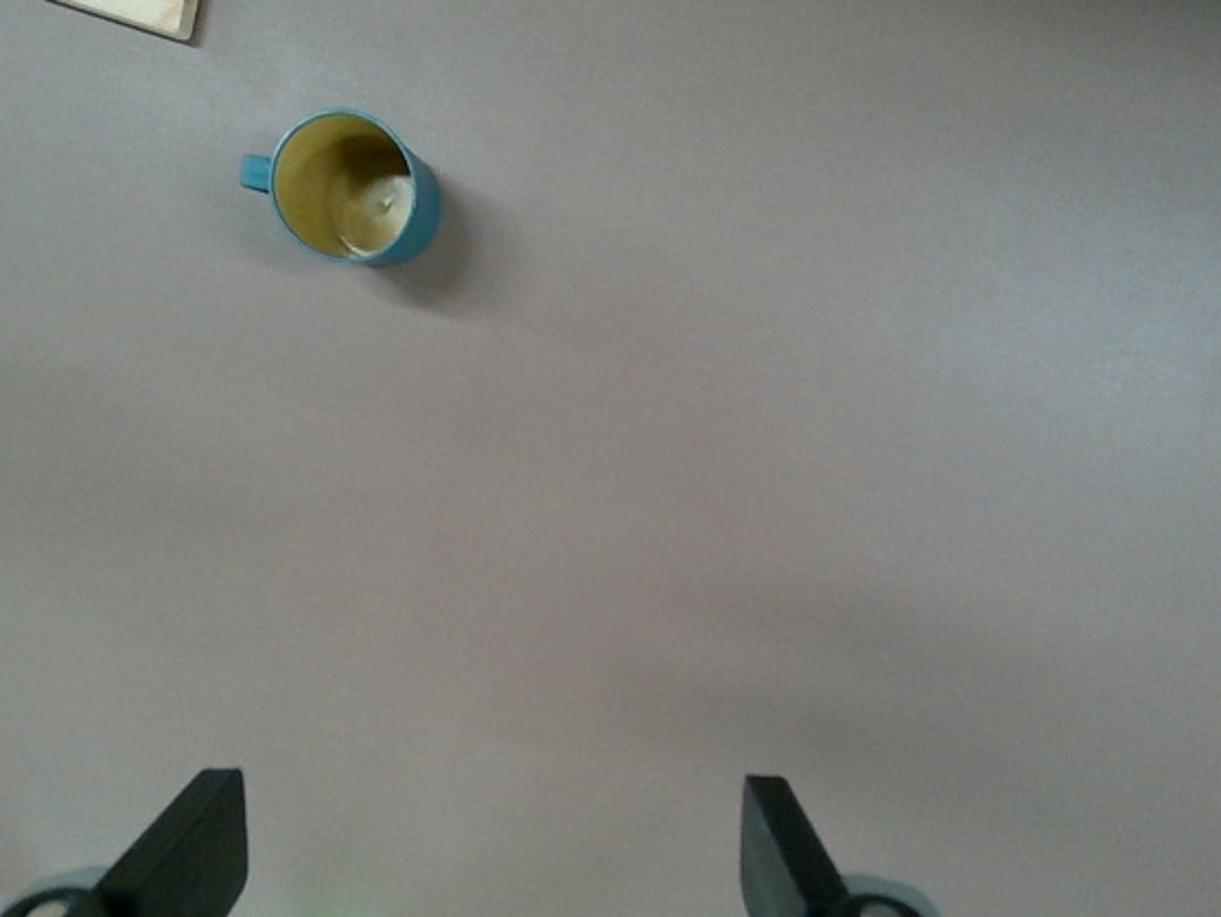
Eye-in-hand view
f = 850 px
Q: At what distance from the camera does the cup at pixel (349, 187) appear in cm? Number only.
A: 54.6
Q: How wide is the cup at pixel (349, 187), so I know how far to open the claw in cm? Number only.
A: 10.2
